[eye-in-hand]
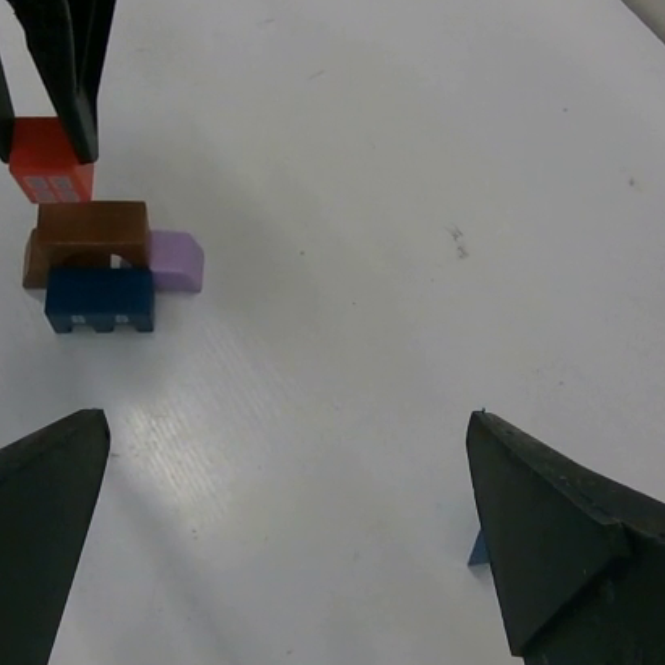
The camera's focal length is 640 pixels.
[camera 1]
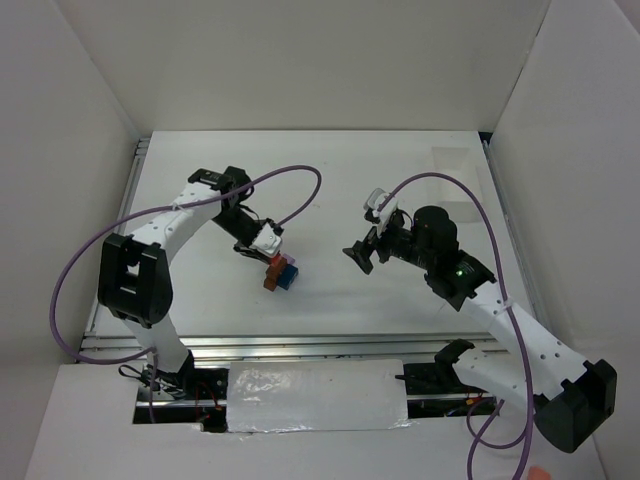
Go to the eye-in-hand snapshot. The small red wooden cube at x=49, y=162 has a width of 1.2 in.
